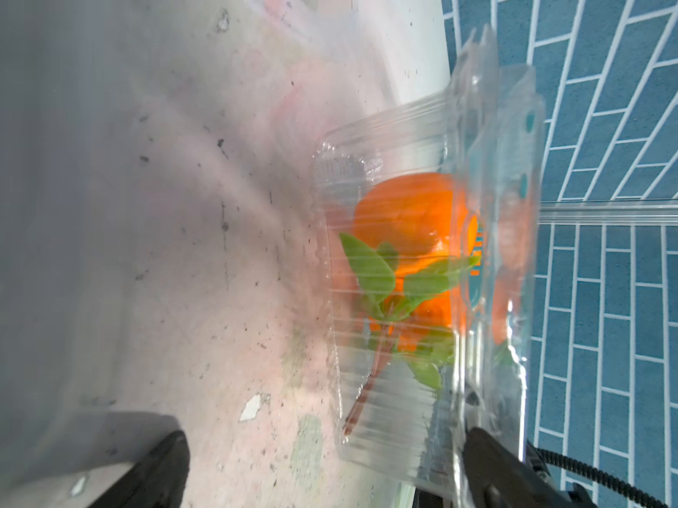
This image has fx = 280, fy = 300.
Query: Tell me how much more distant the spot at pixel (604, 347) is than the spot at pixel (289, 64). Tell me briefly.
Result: Around 16 in deeper.
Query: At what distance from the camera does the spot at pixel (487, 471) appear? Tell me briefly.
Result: I'd say 3 in.
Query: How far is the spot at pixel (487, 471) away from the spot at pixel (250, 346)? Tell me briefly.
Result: 4 in
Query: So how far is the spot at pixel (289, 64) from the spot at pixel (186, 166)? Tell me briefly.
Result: Estimated: 3 in.
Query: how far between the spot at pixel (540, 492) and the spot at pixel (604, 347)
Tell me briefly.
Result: Looks like 26 in.
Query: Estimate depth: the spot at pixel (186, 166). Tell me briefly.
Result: The spot at pixel (186, 166) sits about 3 in away.
